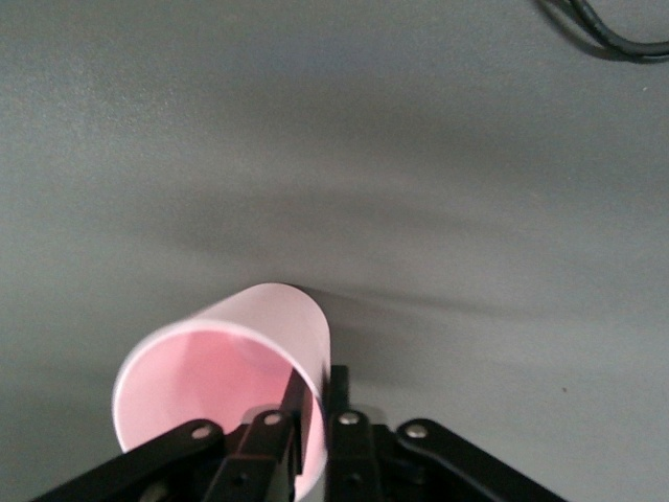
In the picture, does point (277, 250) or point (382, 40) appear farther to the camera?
point (277, 250)

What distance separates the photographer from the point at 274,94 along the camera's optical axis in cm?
19.5

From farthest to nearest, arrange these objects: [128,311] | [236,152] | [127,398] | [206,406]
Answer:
1. [128,311]
2. [236,152]
3. [206,406]
4. [127,398]

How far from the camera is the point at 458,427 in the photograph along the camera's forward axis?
0.729ft

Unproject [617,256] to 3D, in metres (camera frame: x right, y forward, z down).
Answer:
(0.138, 0.197, 0.002)

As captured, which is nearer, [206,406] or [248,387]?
[206,406]

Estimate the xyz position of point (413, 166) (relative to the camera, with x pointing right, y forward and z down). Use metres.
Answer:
(0.037, 0.197, -0.042)

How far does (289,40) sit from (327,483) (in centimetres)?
18.3

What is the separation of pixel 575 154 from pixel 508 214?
0.134 ft

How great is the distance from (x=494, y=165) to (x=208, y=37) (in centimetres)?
15.1

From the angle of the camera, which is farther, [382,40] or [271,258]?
[271,258]

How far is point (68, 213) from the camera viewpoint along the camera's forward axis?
21.5cm

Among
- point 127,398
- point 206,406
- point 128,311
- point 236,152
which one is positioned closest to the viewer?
point 127,398

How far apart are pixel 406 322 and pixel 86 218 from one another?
0.589 feet

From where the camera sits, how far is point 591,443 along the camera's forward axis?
8.59 inches

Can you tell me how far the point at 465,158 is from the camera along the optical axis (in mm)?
194

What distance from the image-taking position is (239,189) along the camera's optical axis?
206 mm

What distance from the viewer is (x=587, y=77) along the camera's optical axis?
18.3 cm

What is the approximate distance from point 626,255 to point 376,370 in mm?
138

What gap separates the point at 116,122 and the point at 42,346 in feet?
0.45

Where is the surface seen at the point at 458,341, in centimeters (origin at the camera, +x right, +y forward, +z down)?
(6.4, 21.2, 4.7)

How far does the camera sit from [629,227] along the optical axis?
19.4 centimetres

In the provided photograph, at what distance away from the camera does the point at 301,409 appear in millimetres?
132
